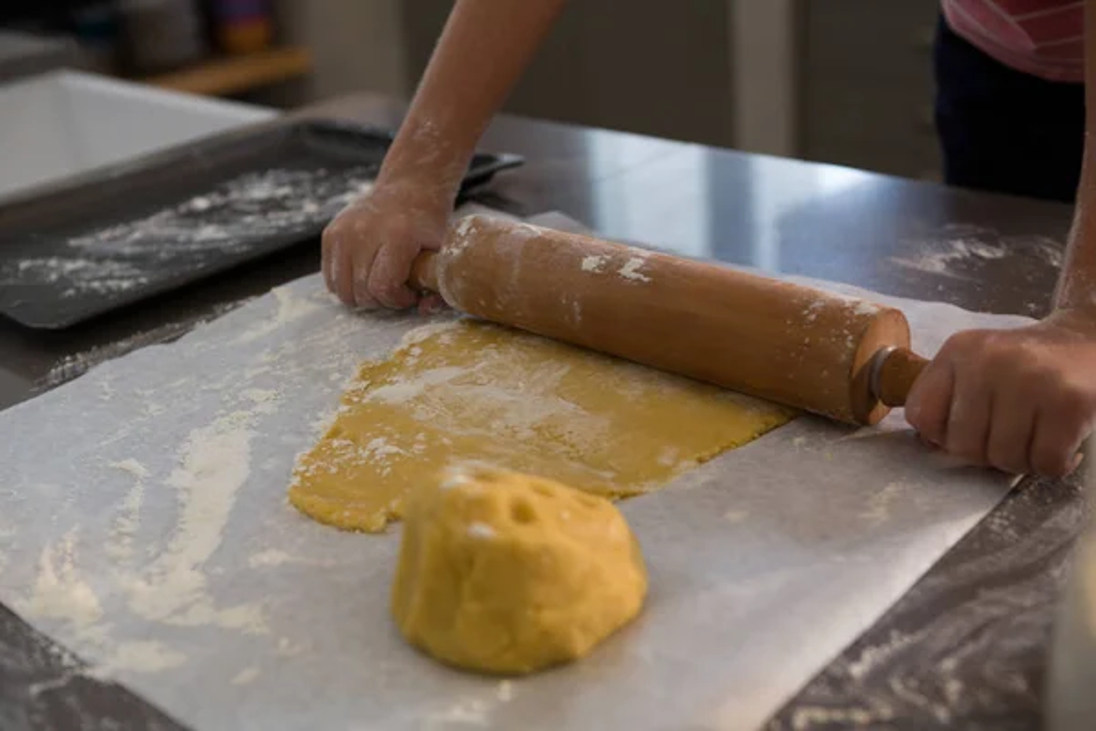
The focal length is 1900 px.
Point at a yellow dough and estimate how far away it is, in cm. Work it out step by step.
Position in the image: (512, 423)
Edge pixels: (300, 459), (790, 412)
Apparent size = √((790 − 300)² + (459 − 412)²) = 492 px
Real size ≈ 28.3 cm
Distance = focal length × real size / apparent size = 1900 × 28.3 / 492 = 109.3 cm
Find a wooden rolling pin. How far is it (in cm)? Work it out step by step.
Position in the image: (678, 315)
Edge pixels: (419, 256), (916, 377)
Apparent size = √((916 − 419)² + (377 − 256)²) = 512 px
Real size ≈ 29.8 cm
Distance = focal length × real size / apparent size = 1900 × 29.8 / 512 = 110.6 cm
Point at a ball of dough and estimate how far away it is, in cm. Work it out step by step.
Position in the image: (514, 571)
Edge pixels: (399, 569), (645, 576)
Apparent size = √((645 − 399)² + (576 − 569)²) = 246 px
Real size ≈ 11.9 cm
Distance = focal length × real size / apparent size = 1900 × 11.9 / 246 = 91.9 cm
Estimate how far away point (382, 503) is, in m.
1.024
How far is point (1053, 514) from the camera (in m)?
0.984
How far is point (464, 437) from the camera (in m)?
1.082
